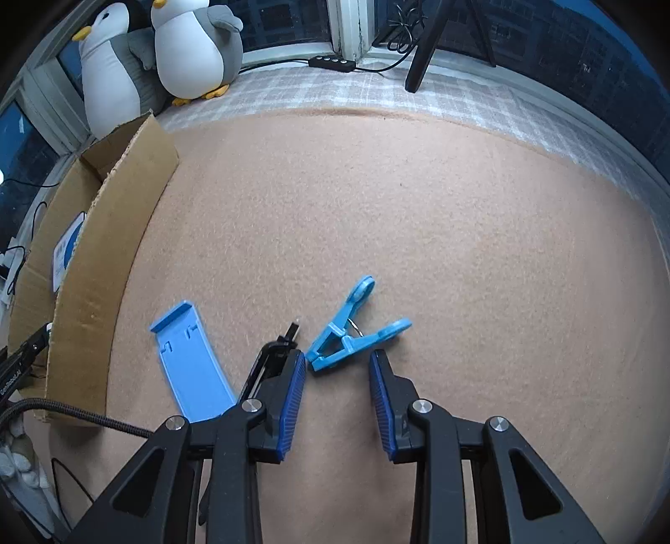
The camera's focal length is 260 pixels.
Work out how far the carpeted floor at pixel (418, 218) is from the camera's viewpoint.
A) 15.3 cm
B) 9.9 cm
A
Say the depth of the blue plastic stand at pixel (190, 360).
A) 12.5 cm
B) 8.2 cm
A
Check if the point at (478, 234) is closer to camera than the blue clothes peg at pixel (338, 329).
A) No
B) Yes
A
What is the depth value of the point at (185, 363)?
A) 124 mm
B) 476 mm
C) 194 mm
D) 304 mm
A
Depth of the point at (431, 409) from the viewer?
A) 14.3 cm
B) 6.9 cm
B
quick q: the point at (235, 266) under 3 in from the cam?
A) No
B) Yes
A
